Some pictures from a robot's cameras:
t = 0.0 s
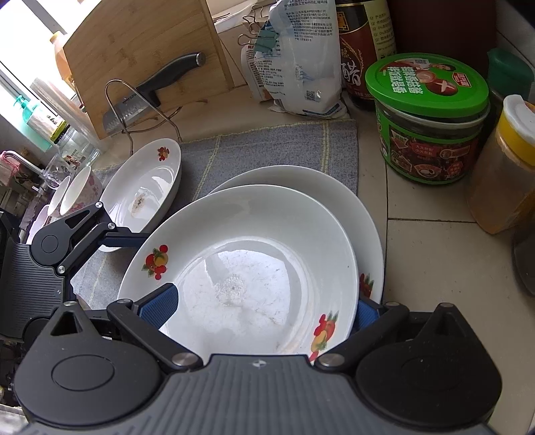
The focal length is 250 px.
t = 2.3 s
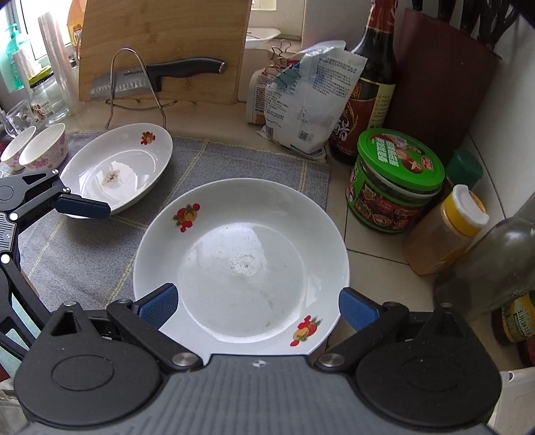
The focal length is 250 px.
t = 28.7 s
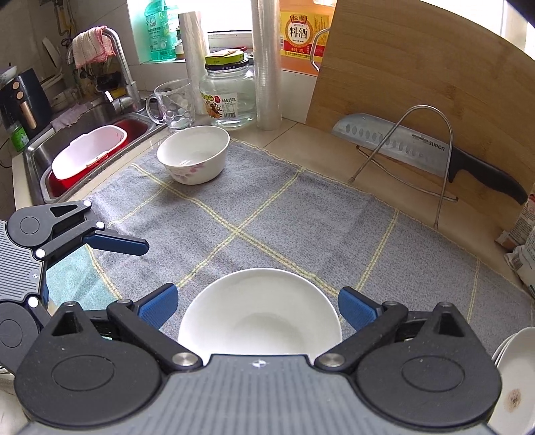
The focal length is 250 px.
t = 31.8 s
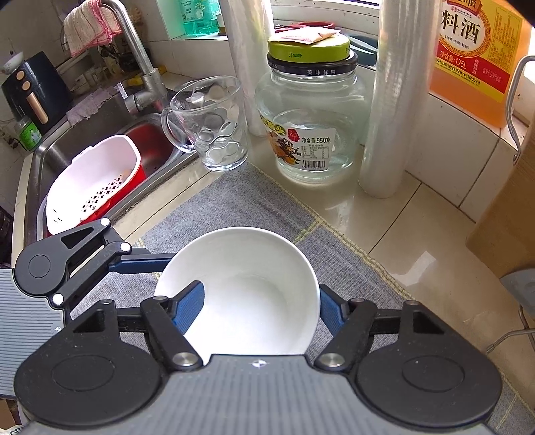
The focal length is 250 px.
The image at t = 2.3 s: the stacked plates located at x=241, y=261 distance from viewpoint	23.6 centimeters.
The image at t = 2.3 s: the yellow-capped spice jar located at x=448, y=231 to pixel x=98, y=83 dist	55.6 centimeters.
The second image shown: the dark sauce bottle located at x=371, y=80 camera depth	21.2 centimeters.
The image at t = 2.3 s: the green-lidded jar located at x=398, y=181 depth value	19.5 centimeters.
